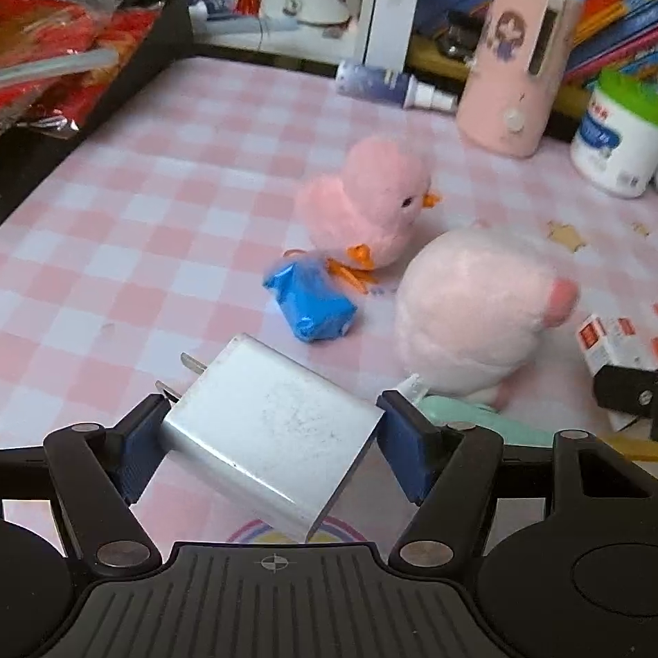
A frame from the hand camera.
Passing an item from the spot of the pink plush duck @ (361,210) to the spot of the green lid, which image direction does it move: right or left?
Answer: right
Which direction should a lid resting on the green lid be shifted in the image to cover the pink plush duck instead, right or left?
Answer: left
